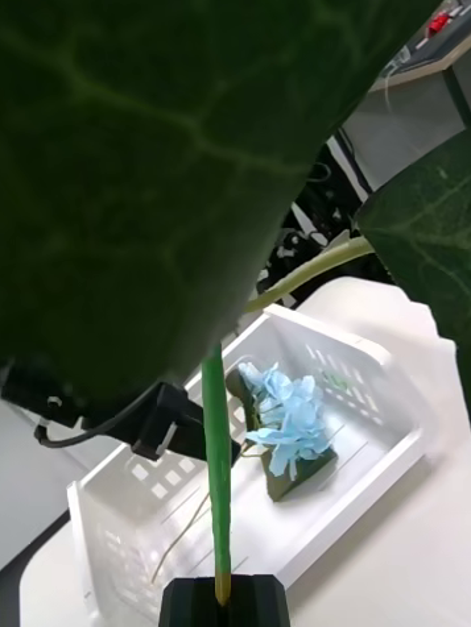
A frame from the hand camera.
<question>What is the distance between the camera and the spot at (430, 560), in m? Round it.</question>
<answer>0.43 meters</answer>
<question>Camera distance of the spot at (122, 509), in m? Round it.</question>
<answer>0.66 meters</answer>
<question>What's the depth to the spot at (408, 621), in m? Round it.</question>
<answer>0.40 meters</answer>
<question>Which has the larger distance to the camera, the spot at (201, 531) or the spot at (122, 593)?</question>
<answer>The spot at (201, 531)</answer>
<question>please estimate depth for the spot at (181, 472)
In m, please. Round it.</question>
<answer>0.69 meters</answer>
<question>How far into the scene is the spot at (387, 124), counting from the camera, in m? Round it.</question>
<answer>2.39 meters</answer>
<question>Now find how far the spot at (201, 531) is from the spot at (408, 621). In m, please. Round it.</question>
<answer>0.27 meters</answer>
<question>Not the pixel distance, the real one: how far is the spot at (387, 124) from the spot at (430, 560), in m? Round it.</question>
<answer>2.28 meters</answer>
